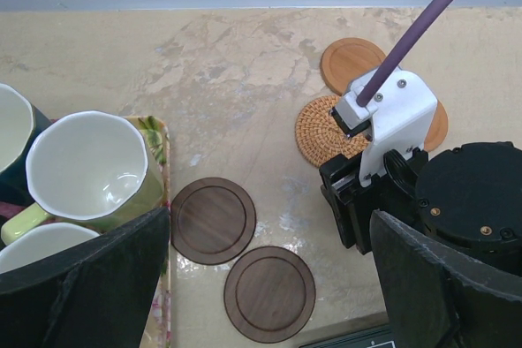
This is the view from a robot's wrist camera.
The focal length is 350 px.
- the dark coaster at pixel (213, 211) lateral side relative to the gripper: left
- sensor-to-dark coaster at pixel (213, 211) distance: 36 cm
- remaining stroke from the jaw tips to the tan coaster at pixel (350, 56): 31 cm
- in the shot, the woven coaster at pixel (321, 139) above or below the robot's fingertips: above
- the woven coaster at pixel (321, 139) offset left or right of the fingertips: 5 cm right
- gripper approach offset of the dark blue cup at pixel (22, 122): 12 cm
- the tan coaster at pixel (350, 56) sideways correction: 9 cm right
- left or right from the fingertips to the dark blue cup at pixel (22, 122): left
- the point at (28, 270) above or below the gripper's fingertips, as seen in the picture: below
